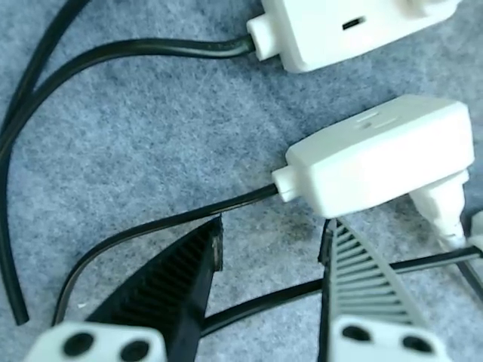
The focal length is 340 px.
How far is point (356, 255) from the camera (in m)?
0.103
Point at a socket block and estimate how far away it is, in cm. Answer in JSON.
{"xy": [385, 154], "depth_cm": 9.5}
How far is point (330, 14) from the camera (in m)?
0.091
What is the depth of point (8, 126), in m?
0.103
